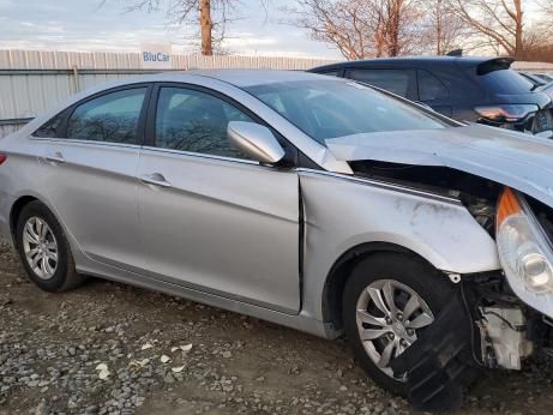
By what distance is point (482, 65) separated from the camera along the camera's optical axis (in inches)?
262

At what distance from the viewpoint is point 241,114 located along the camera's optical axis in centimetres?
367

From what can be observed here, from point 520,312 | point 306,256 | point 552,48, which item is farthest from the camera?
point 552,48

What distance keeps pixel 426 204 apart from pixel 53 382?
7.19ft

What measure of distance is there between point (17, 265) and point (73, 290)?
3.33 ft

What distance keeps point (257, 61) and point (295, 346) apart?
15388 millimetres

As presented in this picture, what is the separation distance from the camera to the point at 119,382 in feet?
11.5

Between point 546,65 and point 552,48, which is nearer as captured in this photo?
point 546,65

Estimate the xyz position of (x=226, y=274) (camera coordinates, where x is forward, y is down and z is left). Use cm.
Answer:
(365, 37, 28)

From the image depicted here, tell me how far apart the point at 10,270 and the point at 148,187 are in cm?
223

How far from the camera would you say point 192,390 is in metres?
3.38

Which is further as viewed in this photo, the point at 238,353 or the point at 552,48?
the point at 552,48

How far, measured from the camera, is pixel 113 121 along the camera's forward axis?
440 centimetres

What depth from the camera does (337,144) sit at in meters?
3.29

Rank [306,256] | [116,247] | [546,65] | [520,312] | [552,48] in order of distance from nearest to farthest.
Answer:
[520,312] < [306,256] < [116,247] < [546,65] < [552,48]

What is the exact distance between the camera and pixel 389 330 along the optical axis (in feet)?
10.1

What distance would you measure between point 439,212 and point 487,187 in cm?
32

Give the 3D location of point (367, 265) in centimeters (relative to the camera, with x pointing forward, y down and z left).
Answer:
(307, 27, -43)

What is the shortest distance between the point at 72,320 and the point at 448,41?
82.6 feet

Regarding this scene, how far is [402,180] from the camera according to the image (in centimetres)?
312

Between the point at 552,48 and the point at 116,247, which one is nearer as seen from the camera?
the point at 116,247

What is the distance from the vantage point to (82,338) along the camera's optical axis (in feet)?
13.5

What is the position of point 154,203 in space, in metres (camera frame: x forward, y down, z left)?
(3.93, -0.02, 0.72)
